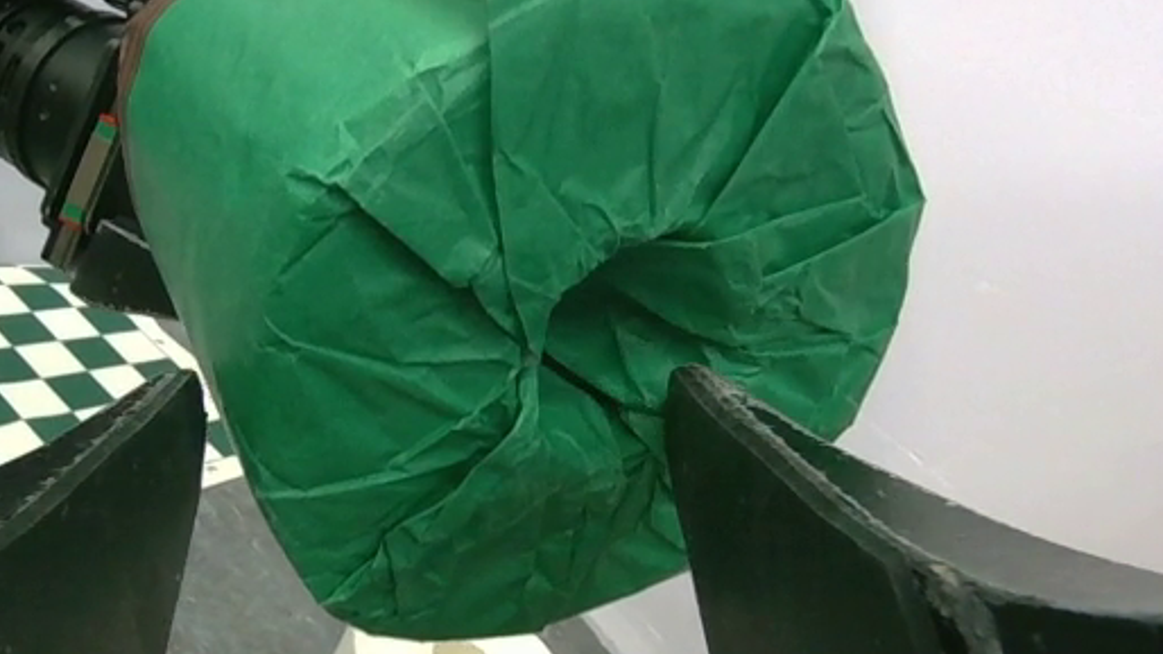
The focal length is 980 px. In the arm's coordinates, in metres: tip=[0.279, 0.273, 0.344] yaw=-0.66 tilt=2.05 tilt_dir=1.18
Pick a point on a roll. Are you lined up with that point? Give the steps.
Roll: at (507, 227)
Going straight down, the gripper lands at: (435, 387)
Offset right in the picture ≈ -0.005 m (measured in the arm's xy plane; from this camera angle, the point appears right of the landing spot)
Offset up in the picture ≈ -0.021 m (measured in the arm's xy plane; from this camera angle, the point appears above the landing spot)
Picture right, in the arm's axes = (cos(yaw), sin(yaw)) = (cos(-0.66), sin(-0.66)) = (0.790, -0.613)
Picture up, in the arm's axes = (-sin(yaw), cos(yaw)) = (0.613, 0.790)
Move = offset right × picture right + offset up × picture up = -0.005 × (0.790, -0.613) + (-0.021) × (0.613, 0.790) = (-0.017, -0.014) m
Target = tip + move = (0.279, 0.273) + (-0.017, -0.014) = (0.262, 0.259) m
Distance to move = √((-0.017)² + (-0.014)²) = 0.022 m
Lined up (within 0.02 m)? 0.022 ≥ 0.02, so no
